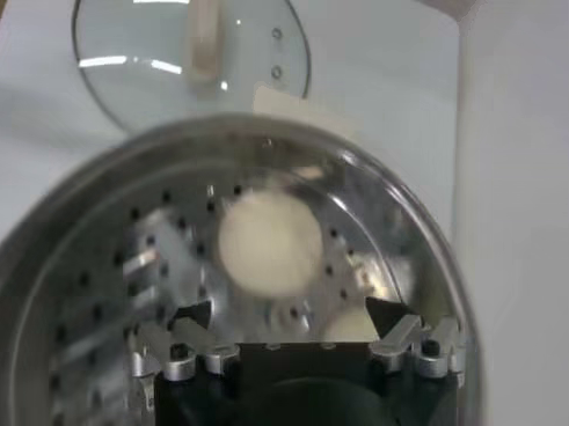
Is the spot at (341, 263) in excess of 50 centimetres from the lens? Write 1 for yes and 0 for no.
0
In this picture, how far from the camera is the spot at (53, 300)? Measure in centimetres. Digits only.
23.8
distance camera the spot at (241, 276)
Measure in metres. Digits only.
0.277
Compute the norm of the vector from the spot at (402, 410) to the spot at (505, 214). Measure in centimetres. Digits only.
42.2
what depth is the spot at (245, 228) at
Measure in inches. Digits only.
10.9
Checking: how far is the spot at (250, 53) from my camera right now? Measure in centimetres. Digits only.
49.5
